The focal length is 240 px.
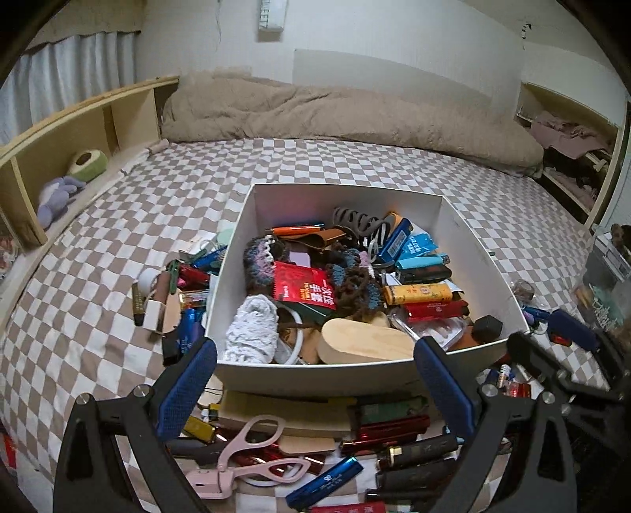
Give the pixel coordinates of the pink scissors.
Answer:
(225, 478)

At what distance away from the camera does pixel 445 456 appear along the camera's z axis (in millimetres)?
168

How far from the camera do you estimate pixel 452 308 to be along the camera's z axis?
0.745 feet

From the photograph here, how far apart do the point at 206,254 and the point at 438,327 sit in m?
0.34

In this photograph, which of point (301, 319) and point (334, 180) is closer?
point (301, 319)

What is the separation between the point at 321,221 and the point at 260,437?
1.005 ft

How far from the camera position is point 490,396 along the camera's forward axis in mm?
58

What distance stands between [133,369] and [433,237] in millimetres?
493

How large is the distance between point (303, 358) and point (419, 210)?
11.63 inches

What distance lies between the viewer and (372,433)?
196 millimetres

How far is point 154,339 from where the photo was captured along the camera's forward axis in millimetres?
258

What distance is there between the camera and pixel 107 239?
370 mm

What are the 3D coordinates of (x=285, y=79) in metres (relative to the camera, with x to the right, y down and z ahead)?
(-0.134, -0.930, 0.910)

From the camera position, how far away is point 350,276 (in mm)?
254

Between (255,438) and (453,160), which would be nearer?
(255,438)

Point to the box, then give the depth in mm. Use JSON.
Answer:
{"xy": [252, 221], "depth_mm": 336}

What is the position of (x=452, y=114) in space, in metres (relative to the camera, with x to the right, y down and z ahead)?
(0.637, -0.714, 0.801)

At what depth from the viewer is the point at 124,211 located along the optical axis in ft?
1.45

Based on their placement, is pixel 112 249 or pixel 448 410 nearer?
pixel 448 410
